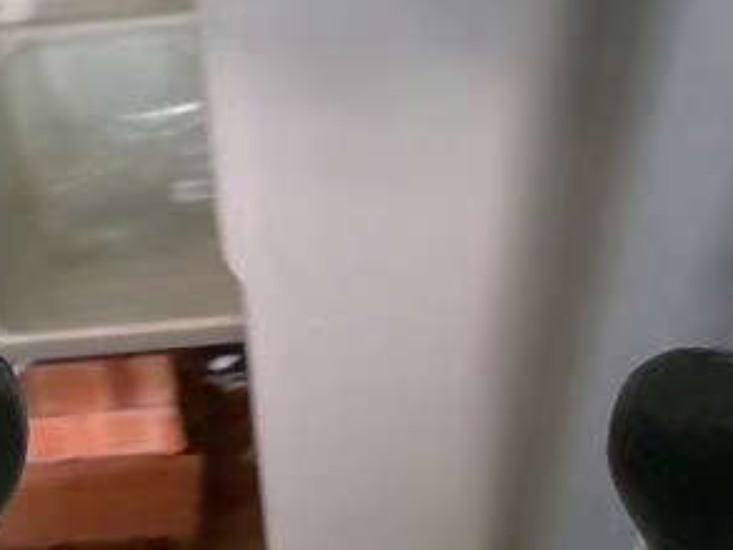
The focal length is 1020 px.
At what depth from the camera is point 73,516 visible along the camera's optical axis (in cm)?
86.4

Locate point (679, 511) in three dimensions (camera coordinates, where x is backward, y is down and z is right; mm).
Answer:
(-94, 21, 28)

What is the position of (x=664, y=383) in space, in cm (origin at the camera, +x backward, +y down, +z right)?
(-10.0, 1.0, 2.8)

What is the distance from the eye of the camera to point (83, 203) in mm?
838

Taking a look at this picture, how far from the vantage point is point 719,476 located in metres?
0.089

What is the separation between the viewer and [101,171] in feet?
2.706

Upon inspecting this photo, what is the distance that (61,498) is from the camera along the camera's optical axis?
87.6 centimetres

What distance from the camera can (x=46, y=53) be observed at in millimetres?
746

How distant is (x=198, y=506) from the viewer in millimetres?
882

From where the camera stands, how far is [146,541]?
0.854 meters

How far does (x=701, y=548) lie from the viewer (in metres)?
0.091
